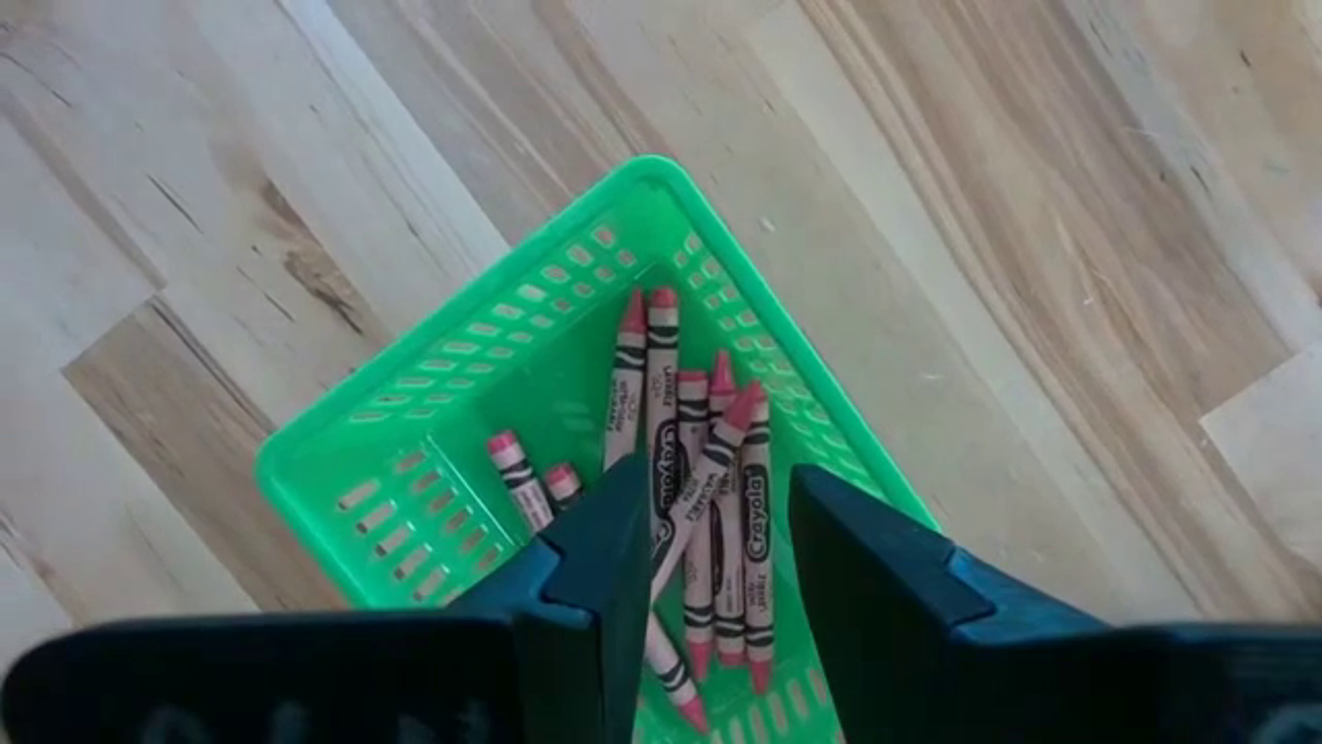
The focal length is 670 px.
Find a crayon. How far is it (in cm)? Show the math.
Pixel: (754, 455)
Edge pixels: (754, 406), (760, 693)
Size in the image = √((760 − 754)² + (693 − 406)²) = 287 px
Physical size ≈ 8.8 cm
Depth = focal length × physical size / size in the image = 670 × 8.8 / 287 = 20.5 cm
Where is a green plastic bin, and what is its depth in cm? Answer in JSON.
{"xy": [379, 478], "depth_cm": 17.2}
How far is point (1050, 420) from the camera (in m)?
0.197
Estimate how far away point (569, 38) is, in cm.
18.7
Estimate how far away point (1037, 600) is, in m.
0.065
